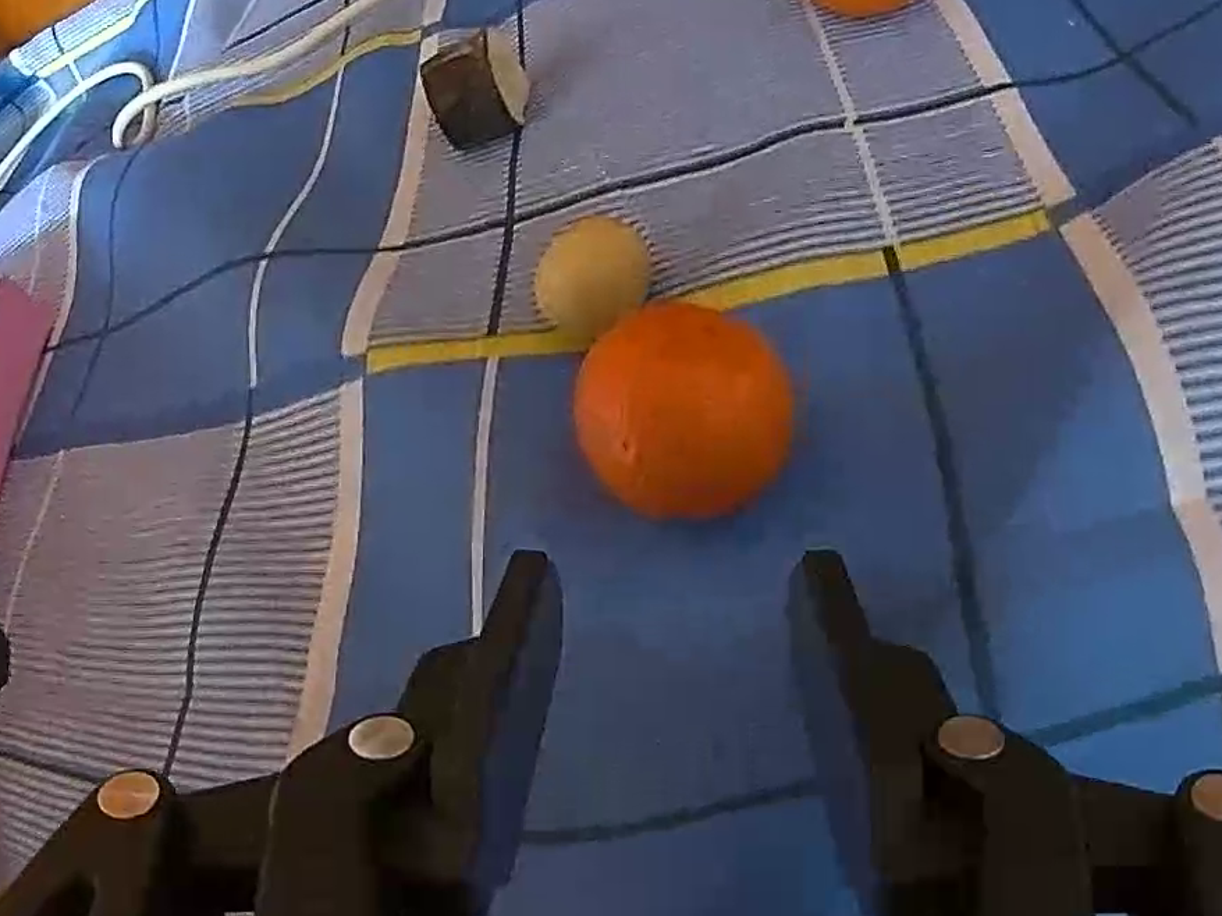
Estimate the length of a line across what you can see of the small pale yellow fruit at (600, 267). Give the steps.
True size ≈ 2.8 cm
Edges: (541, 311), (641, 238)
Apparent size = sqrt((641 - 541)^2 + (311 - 238)^2) = 124 px
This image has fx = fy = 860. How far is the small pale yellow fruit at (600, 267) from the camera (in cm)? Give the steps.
Depth = focal length * true size / apparent size = 860 * 2.8 / 124 = 19.4 cm
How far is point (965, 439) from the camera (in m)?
0.151
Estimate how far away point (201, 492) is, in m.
0.204
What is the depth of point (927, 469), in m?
0.150
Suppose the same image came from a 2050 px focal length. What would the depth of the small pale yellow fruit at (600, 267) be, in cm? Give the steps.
Depth = focal length * true size / apparent size = 2050 * 2.8 / 124 = 46.3 cm
